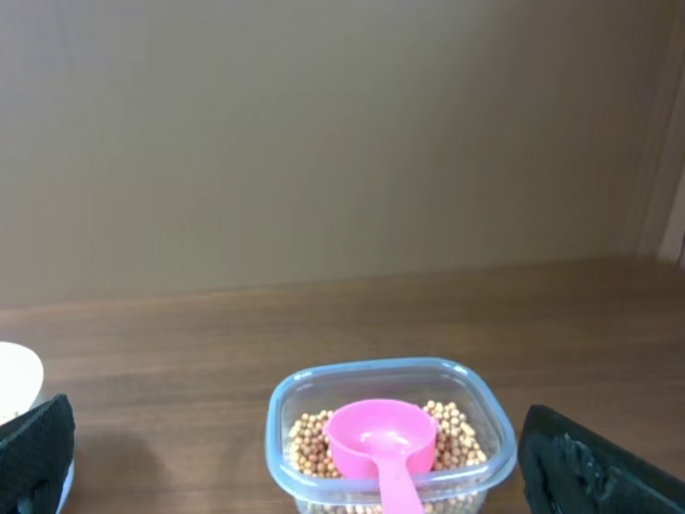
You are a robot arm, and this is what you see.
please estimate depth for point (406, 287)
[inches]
Looks like 25.2 in.
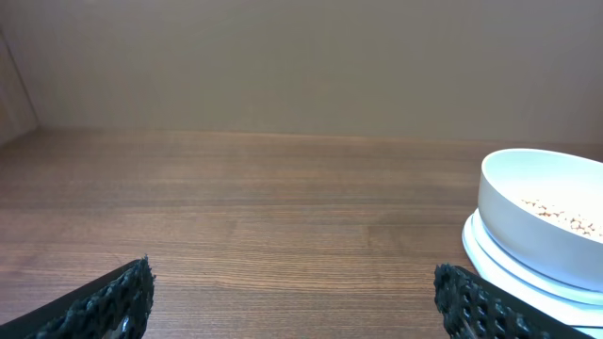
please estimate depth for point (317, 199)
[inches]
Looks like 16.8 in.
